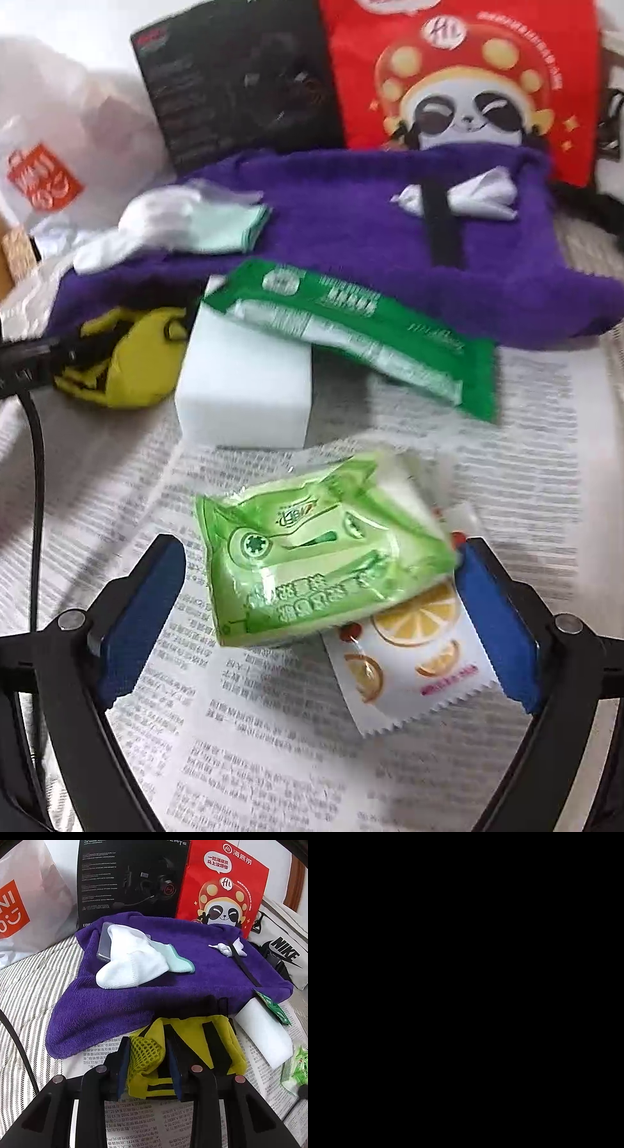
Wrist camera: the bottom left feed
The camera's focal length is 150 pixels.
Estimate the distance that separates the white sock @ column 130, row 963 and the mint cloth @ column 177, row 958. Use cm.
10 centimeters
If I'm looking through this camera, how far away is point column 260, row 990? Use cm.
15 centimeters
Tell me the distance between the camera and the white sock @ column 130, row 963. Use cm.
11 centimeters
